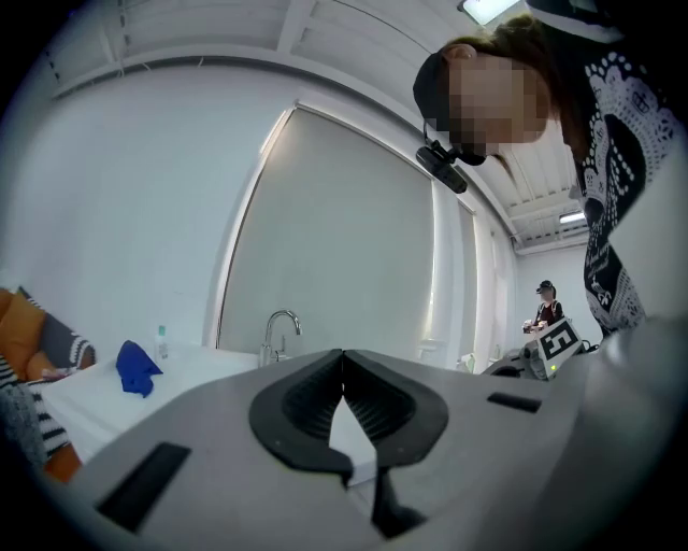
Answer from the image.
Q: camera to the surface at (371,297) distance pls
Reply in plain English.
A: I'd say 1072 mm.
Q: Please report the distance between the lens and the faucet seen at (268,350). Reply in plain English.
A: About 544 mm from the camera.
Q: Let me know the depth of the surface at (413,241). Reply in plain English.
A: About 1325 mm.
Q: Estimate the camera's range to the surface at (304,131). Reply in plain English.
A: 990 mm.
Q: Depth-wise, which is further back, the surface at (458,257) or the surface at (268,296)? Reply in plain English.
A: The surface at (458,257), by depth.
